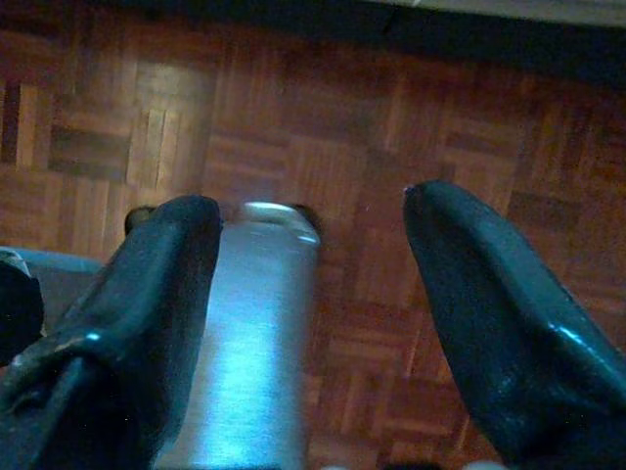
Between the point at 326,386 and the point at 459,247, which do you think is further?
the point at 326,386

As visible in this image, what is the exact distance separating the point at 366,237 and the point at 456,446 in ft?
1.451

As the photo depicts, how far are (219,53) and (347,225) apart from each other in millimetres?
348

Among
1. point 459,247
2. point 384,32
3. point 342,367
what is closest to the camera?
point 459,247

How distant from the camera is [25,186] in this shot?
2.112ft

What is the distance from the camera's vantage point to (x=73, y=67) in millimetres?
619

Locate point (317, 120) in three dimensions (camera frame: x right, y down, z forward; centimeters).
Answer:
(0.9, -17.8, 64.5)

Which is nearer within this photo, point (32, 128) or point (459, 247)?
point (459, 247)

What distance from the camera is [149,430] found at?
6.2 cm

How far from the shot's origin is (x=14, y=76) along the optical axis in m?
0.620

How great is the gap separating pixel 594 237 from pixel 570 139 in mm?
182

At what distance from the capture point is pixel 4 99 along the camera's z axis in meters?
0.624

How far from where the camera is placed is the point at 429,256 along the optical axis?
0.281 feet

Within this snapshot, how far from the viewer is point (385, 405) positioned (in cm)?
72.7

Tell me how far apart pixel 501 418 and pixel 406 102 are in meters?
0.645

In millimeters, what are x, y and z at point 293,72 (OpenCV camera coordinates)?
(-29, -253, 633)

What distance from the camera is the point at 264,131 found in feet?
2.115

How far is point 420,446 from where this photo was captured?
0.740 meters

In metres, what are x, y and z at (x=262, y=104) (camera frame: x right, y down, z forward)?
(-0.081, -0.204, 0.639)

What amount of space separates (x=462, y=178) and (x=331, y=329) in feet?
1.142

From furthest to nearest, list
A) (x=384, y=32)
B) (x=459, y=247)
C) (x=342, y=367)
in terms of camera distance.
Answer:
(x=342, y=367), (x=384, y=32), (x=459, y=247)

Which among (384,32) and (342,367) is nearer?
(384,32)

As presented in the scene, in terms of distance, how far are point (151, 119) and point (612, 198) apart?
80.4 centimetres
